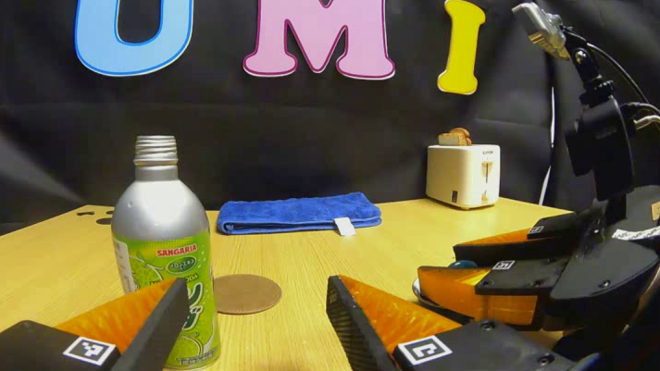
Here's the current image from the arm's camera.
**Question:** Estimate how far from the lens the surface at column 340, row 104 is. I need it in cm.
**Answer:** Around 67.6 centimeters

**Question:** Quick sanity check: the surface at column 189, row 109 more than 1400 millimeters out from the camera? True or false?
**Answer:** False

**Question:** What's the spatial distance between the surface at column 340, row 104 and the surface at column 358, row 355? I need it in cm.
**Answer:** Around 64.6 centimeters

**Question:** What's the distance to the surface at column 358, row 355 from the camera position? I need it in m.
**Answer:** Around 0.100 meters

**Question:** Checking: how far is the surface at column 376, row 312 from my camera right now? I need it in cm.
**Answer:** Around 11.9 centimeters

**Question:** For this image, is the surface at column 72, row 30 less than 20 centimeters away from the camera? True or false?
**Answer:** False

